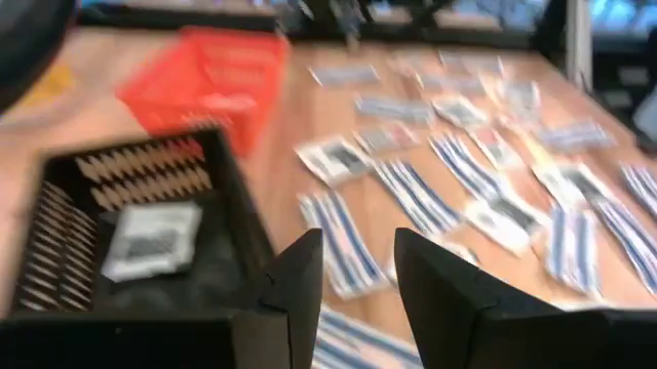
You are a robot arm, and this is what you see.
Q1. What's the length of the vector from the spot at pixel x=440, y=342 to the spot at pixel x=359, y=44?
a) 52.0 cm
b) 17.4 cm
c) 89.9 cm
d) 30.1 cm
A1. a

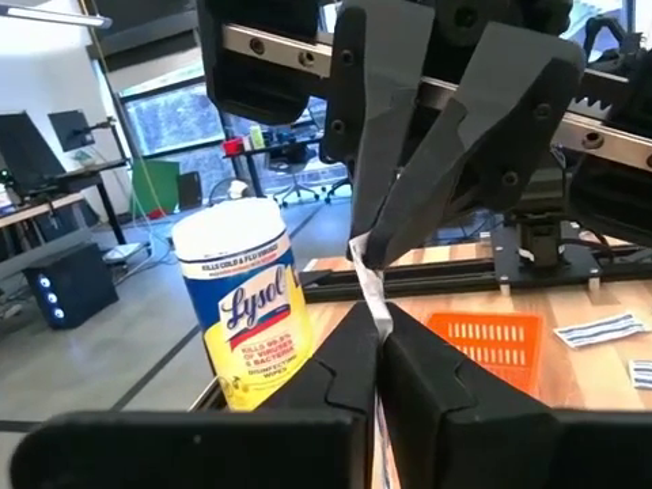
Q2. What's the length of the vector from the spot at pixel x=611, y=371 to the spot at pixel x=253, y=241?
a) 78.6 cm
b) 172.6 cm
c) 35.7 cm
A2. c

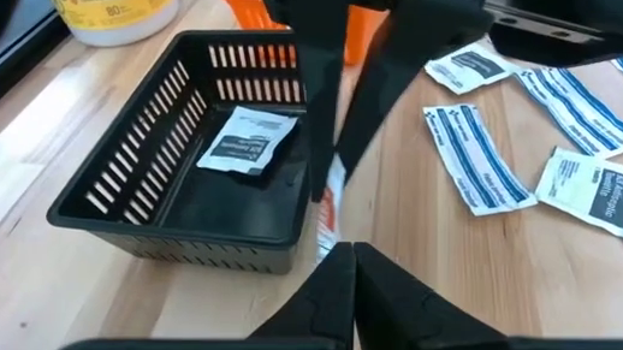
Q3. What's the length of the vector from the spot at pixel x=315, y=130 to the spot at pixel x=375, y=312?
a) 15.8 cm
b) 7.5 cm
A3. b

